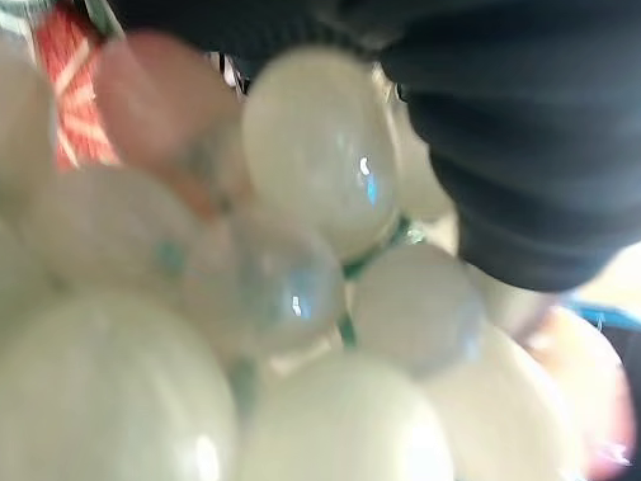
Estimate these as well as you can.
- pixel [239, 310] camera range (inches): 2.5
- pixel [249, 102] camera range (inches): 2.5
- pixel [100, 258] camera range (inches): 2.6
- pixel [288, 414] camera range (inches): 2.4
- pixel [540, 236] camera range (inches): 2.5
- pixel [79, 439] camera range (inches): 1.9
